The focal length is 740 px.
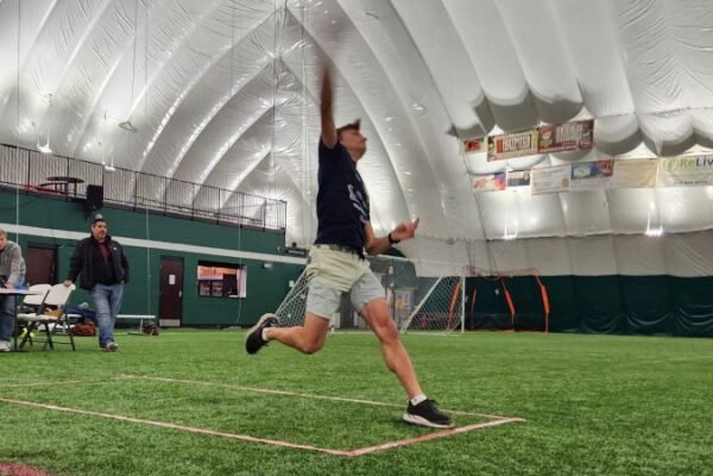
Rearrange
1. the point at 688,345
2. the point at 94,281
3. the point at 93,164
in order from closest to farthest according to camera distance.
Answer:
the point at 94,281, the point at 688,345, the point at 93,164

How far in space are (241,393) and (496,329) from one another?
28.1 metres

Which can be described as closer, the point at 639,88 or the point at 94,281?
the point at 94,281

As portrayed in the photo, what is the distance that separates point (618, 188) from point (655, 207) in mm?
3665

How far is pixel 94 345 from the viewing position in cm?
1325

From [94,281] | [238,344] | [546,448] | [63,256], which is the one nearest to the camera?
[546,448]

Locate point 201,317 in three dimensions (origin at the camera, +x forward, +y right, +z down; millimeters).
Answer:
(29438, -6129, 3123)

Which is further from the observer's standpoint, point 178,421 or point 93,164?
point 93,164

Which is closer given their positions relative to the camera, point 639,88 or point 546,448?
point 546,448

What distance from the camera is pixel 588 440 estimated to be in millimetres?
4090

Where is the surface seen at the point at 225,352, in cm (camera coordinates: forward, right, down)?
(1185, -209, 182)

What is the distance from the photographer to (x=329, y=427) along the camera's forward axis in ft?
14.2

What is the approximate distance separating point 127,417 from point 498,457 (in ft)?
7.63

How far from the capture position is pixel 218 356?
429 inches

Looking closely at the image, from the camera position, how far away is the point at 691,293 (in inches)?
1168

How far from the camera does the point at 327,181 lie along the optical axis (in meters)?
4.68

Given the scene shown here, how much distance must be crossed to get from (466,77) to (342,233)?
22356mm

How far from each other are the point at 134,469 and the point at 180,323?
2613 cm

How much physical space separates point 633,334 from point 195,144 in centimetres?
2101

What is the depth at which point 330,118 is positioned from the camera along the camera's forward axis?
4.36 m

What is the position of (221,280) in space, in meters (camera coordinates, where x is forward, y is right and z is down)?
(31.56, -5.71, 1.79)

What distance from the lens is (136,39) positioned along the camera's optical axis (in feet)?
87.7

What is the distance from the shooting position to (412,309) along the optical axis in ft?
83.9
